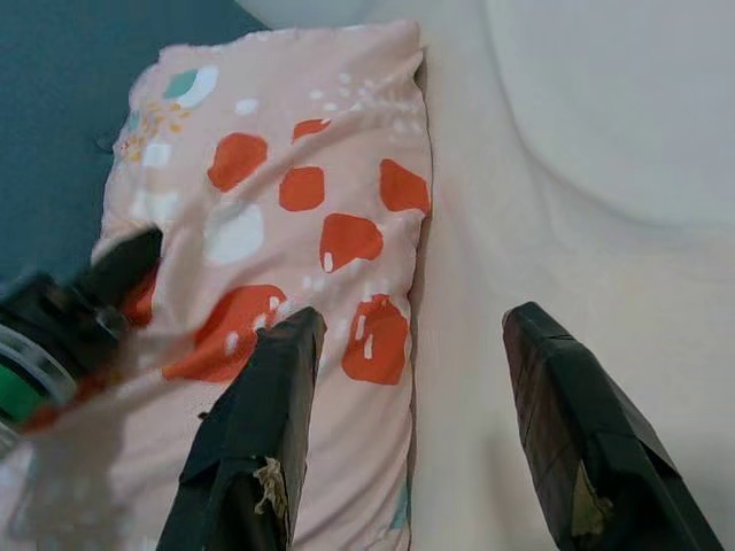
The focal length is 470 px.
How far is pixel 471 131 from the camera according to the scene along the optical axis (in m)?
0.412

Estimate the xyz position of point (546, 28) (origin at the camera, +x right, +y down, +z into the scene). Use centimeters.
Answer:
(14.8, -20.4, 39.0)

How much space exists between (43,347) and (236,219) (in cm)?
14.6

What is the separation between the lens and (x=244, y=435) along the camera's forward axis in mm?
66

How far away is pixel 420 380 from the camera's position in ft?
1.097

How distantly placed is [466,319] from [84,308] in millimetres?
245

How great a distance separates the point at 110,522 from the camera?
28.9 centimetres

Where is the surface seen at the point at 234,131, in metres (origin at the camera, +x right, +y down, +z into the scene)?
(-0.119, -0.123, 0.412)

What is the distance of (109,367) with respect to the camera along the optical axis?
0.306 metres

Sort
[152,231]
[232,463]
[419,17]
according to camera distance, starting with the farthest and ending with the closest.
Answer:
1. [419,17]
2. [152,231]
3. [232,463]

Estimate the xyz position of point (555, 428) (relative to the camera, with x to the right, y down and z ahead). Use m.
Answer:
(0.031, 0.026, 0.077)

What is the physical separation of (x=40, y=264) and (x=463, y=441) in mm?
440

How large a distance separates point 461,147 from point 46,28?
539mm

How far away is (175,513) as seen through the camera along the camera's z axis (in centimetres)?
6.0

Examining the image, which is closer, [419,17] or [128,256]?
[128,256]

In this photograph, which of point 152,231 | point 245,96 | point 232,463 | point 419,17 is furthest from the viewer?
point 419,17

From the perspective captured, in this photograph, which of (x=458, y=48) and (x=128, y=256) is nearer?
(x=128, y=256)

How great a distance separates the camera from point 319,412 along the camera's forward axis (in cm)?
28.5

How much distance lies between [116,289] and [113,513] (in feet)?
0.460

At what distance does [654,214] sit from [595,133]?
7.9 cm

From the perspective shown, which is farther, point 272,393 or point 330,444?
point 330,444

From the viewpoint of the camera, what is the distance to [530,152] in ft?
1.120

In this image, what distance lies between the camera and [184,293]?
1.037 ft
